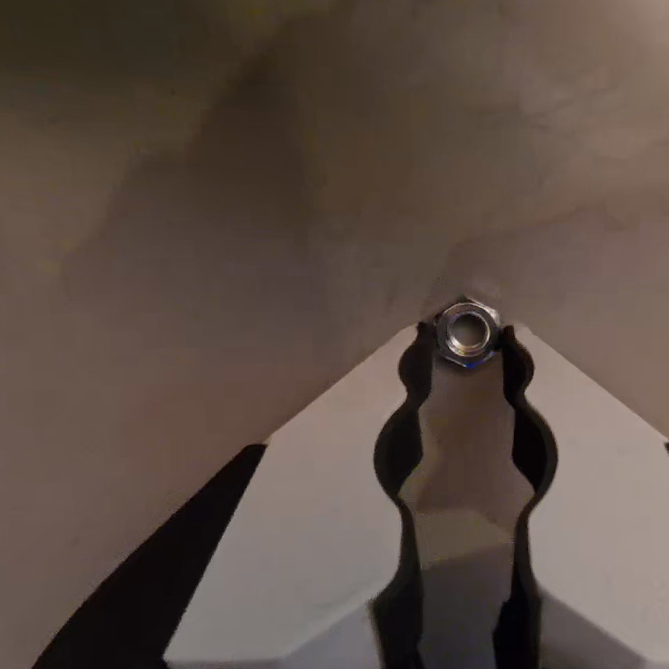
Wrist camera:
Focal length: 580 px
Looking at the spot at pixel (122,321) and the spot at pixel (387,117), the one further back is the spot at pixel (122,321).
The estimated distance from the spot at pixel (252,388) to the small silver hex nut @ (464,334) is 6.2 cm.
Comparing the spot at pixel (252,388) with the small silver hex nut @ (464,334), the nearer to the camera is the small silver hex nut @ (464,334).
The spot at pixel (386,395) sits 10.6 cm from the camera.
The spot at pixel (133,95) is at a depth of 16.6 cm.
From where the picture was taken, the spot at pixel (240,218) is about 16.3 cm away.
